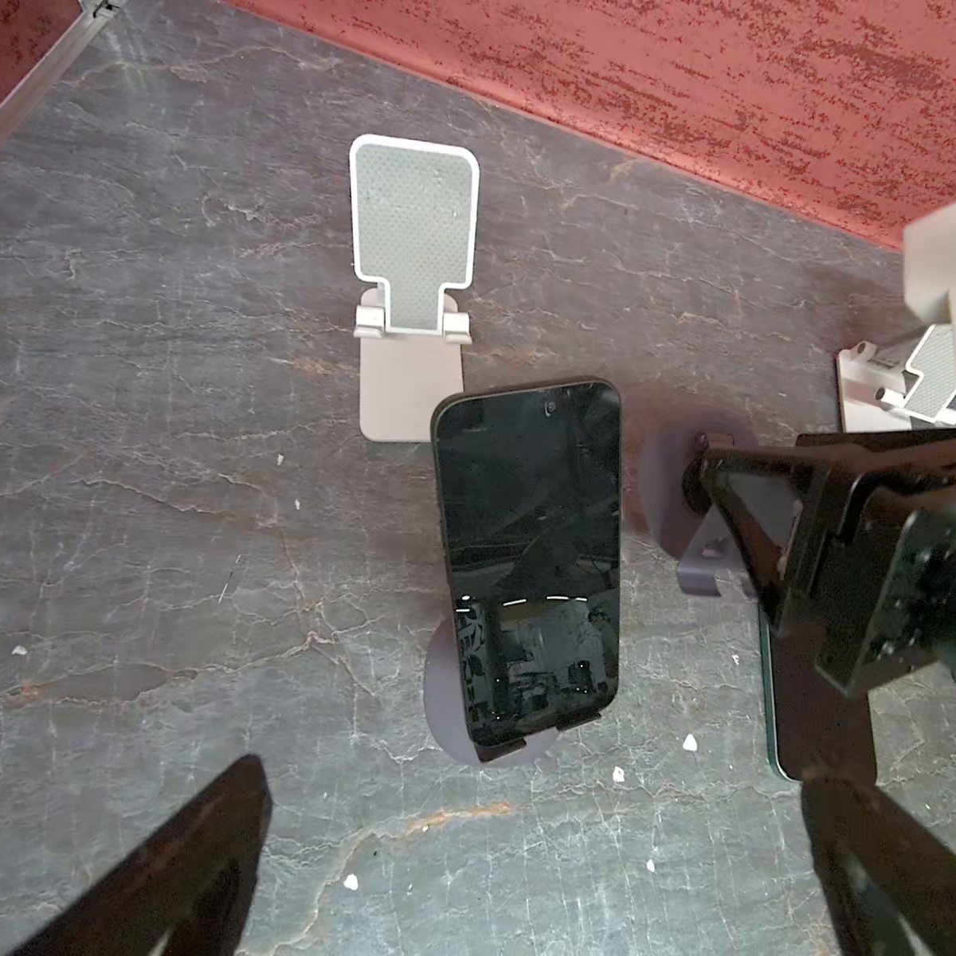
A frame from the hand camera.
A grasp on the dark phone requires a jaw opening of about 7.0 cm.
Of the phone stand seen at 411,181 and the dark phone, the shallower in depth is the dark phone.
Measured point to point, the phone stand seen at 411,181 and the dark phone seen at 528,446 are 17.3 cm apart.
